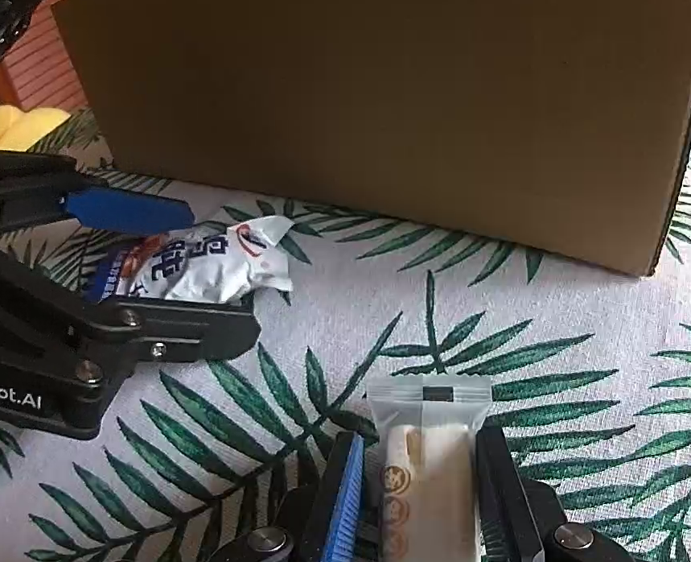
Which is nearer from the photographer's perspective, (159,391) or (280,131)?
(159,391)

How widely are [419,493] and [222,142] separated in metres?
0.181

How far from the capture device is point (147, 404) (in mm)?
156

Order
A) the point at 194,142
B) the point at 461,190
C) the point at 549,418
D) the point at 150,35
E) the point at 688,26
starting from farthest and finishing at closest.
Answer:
the point at 194,142, the point at 150,35, the point at 461,190, the point at 549,418, the point at 688,26

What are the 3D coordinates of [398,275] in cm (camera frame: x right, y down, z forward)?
(1.9, -0.2, 17.7)

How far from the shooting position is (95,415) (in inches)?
4.48

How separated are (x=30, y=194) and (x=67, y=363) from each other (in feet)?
0.309

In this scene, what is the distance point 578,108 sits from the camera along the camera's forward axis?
12.6cm

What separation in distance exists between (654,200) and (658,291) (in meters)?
0.035

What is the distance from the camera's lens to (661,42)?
99 millimetres

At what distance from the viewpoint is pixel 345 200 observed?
20.8cm

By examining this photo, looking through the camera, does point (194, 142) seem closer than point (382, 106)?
No

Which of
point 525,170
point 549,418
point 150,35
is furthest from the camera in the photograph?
point 150,35

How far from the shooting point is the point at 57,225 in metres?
0.269

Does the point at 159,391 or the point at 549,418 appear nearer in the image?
the point at 549,418

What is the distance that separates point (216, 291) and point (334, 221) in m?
0.062

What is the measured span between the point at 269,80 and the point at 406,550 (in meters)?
0.166

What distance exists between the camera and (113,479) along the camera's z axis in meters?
0.136

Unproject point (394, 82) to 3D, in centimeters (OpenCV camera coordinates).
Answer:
(1.5, -6.6, 15.4)

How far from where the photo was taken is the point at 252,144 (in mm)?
213

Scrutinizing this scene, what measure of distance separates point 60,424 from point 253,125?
142 millimetres

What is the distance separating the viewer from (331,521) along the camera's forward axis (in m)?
0.082

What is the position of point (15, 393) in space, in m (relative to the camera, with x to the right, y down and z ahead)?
(-0.086, 0.026, 0.104)
